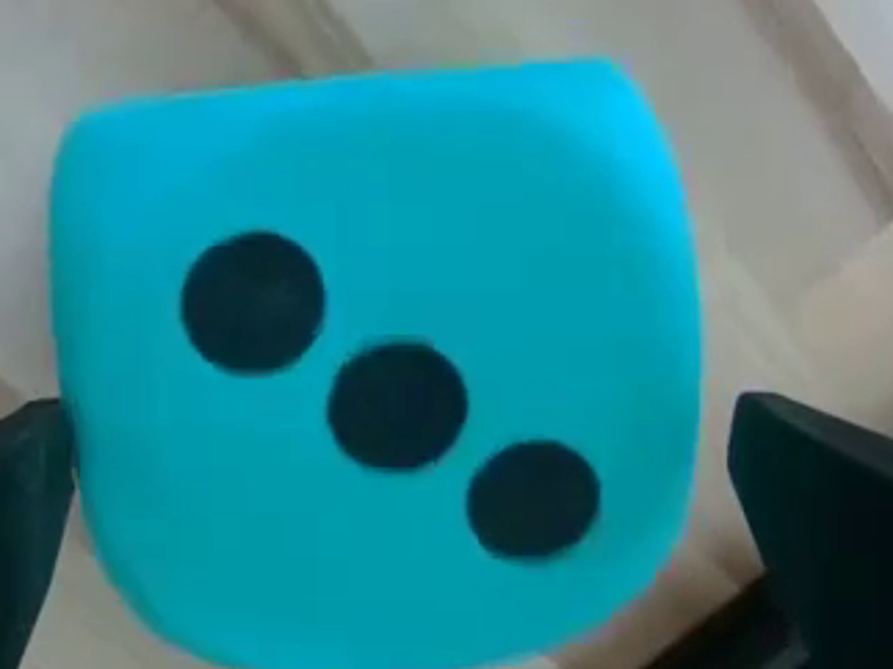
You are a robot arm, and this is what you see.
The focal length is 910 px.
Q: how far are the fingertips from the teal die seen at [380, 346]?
0.014 m.
